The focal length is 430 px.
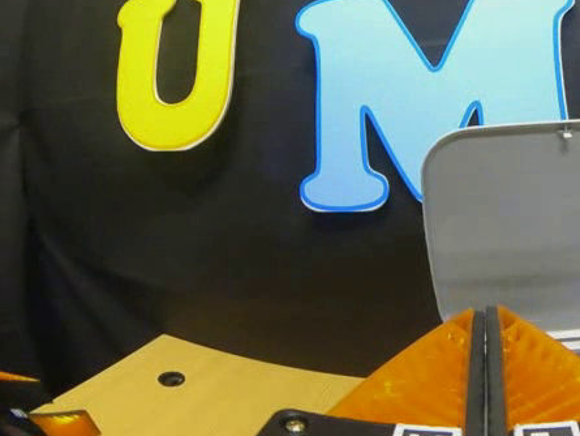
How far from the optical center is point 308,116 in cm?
49.8

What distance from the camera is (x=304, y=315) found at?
0.611 m

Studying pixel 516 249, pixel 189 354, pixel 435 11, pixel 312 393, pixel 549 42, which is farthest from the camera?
pixel 189 354

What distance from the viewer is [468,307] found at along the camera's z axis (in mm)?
281

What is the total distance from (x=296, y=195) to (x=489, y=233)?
0.317 m

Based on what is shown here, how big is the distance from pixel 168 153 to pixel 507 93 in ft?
1.621

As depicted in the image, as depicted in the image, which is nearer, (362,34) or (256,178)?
(362,34)

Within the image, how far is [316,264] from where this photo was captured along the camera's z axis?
22.08 inches

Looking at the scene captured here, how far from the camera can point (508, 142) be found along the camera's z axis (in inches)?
8.36

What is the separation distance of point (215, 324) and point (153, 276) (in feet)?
0.475

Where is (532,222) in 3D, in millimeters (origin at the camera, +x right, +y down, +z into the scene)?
(149, 8, 229)

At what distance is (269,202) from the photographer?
0.563 metres

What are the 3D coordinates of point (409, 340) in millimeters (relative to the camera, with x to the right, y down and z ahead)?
(149, 196, 546)

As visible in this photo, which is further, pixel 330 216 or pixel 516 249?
pixel 330 216

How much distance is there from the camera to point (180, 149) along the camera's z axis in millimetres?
602

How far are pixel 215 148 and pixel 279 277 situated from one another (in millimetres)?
218

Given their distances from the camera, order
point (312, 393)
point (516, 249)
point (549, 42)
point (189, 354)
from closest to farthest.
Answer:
point (516, 249)
point (549, 42)
point (312, 393)
point (189, 354)

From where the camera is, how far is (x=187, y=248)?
0.672 m

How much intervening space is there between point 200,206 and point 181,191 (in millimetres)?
42

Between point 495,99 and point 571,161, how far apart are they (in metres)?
0.211

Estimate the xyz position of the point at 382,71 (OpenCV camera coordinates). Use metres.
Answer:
(0.097, -0.184, 0.430)

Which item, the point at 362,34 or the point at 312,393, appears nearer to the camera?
the point at 362,34

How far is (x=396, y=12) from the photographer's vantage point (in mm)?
412
